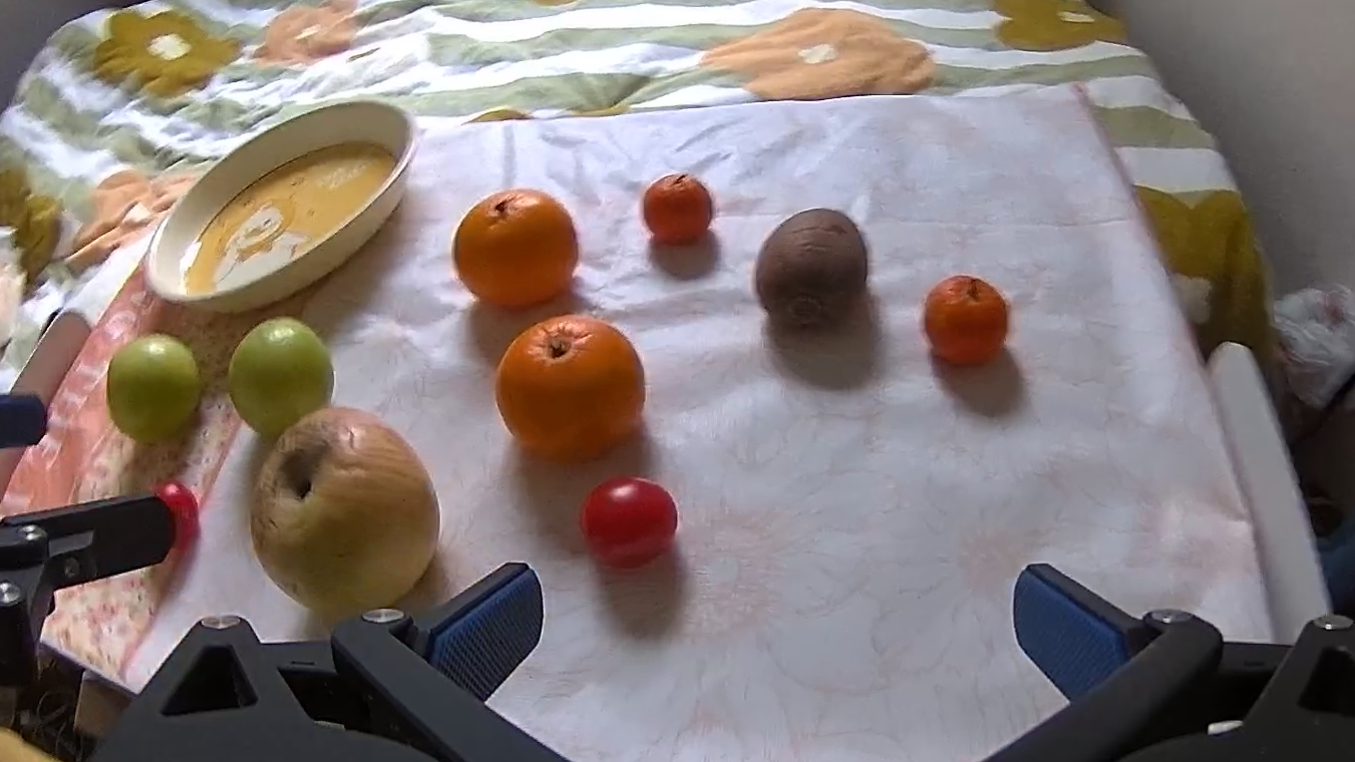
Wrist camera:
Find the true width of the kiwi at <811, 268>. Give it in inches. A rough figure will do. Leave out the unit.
2

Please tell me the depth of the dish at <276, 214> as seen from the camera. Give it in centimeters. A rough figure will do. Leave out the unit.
40

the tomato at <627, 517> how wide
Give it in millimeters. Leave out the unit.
33

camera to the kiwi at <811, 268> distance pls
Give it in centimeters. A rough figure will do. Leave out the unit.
31

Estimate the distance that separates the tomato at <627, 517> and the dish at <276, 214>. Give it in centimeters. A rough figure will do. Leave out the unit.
35

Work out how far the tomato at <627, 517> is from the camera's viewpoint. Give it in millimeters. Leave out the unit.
247

